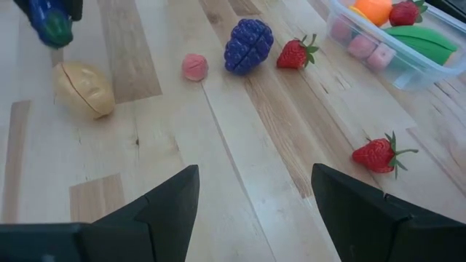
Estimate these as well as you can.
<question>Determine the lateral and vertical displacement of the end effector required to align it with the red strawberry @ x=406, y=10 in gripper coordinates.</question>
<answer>right: 8.1 inches, then up: 3.8 inches</answer>
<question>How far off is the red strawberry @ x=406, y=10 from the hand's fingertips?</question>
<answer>12.9 inches</answer>
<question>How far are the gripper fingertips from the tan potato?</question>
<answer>6.8 inches</answer>
